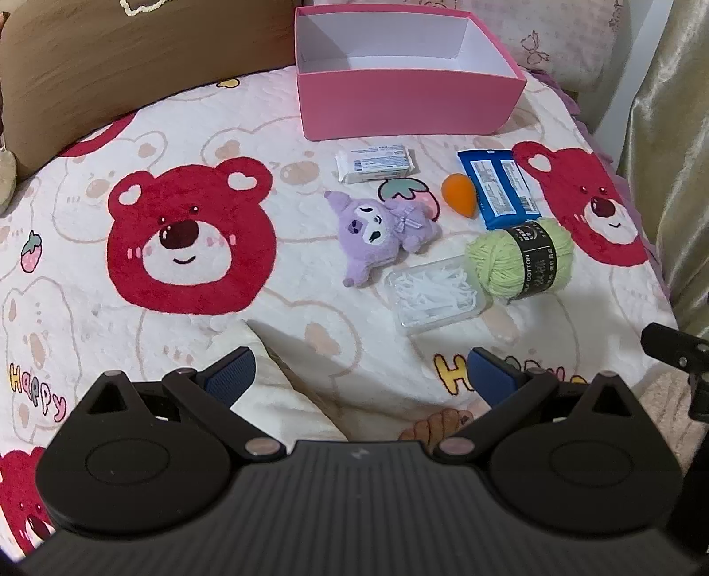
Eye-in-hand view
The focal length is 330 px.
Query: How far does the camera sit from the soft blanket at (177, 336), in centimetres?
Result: 30.0
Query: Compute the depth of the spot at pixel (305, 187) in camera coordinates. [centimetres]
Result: 38.1
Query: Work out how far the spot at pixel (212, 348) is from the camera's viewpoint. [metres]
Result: 0.288
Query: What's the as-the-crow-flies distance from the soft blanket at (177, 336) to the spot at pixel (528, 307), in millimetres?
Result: 375
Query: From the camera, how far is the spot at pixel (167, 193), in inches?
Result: 14.5
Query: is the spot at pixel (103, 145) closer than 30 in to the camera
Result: yes
